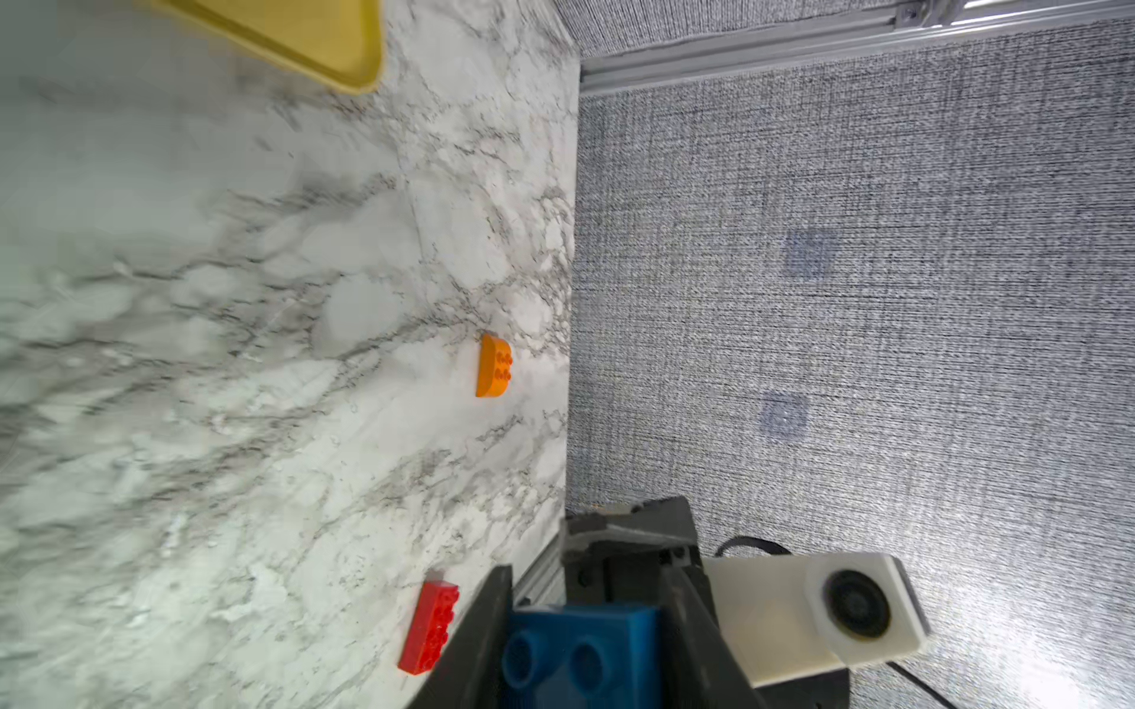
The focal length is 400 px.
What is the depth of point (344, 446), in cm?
26.9
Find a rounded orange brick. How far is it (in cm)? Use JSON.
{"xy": [493, 367], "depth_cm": 40.3}
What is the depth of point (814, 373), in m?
0.575
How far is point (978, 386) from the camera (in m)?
0.514
